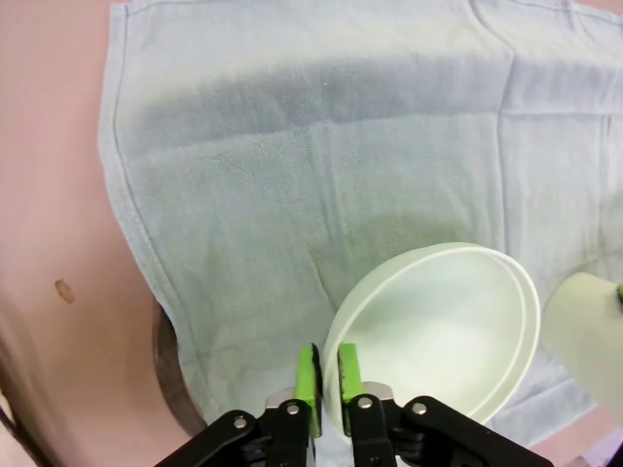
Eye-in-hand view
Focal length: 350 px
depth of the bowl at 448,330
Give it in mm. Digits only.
172
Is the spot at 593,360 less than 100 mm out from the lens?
nope
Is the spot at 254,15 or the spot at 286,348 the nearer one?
spot at 254,15
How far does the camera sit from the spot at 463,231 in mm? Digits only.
194
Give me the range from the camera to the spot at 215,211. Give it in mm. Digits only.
164
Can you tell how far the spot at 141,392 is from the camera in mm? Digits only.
186
